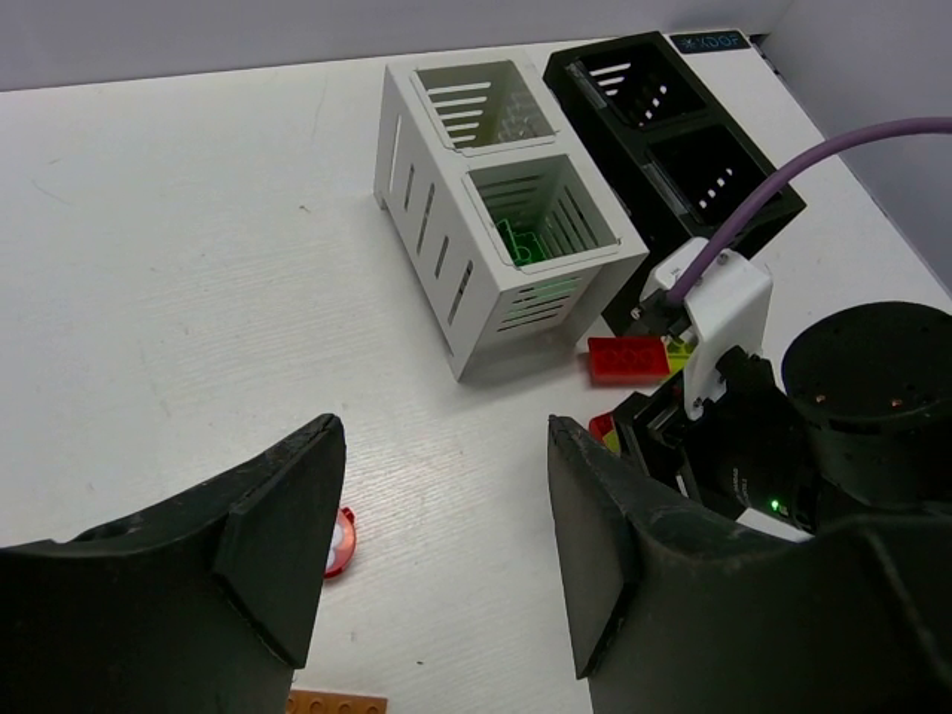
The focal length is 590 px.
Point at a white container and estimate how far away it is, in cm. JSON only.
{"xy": [481, 156], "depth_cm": 37.0}
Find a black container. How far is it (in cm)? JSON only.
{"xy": [670, 149], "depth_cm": 42.7}
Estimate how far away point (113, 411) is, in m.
0.388
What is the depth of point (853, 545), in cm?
3.7
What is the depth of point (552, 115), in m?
0.400
